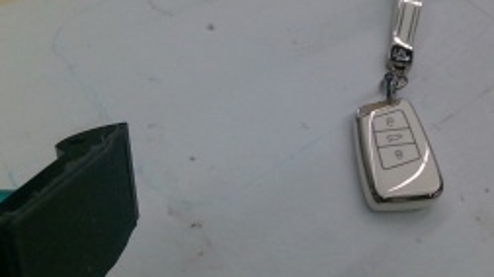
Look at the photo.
Before I do anything, I need to know how wide the fob at pixel x=401, y=180 is. 40 millimeters
What's the camera's distance to the fob at pixel x=401, y=180? 218 millimeters
